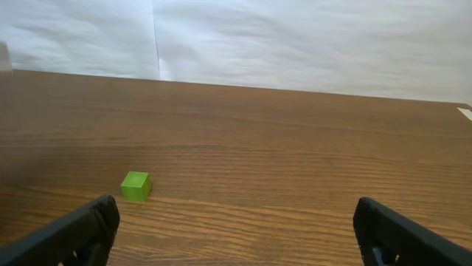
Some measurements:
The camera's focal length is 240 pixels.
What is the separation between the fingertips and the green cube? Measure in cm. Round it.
24 cm
